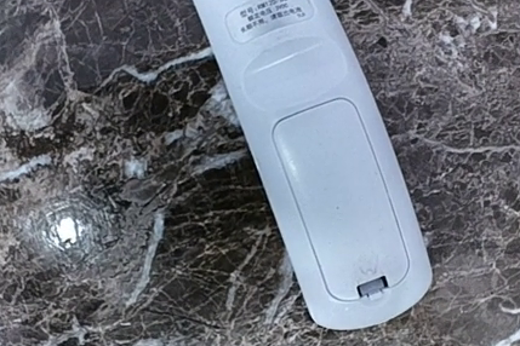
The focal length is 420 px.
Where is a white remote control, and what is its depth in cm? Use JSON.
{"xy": [297, 88], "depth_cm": 12.3}
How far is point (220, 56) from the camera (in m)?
0.137
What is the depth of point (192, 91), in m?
0.151
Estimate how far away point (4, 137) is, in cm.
16.8
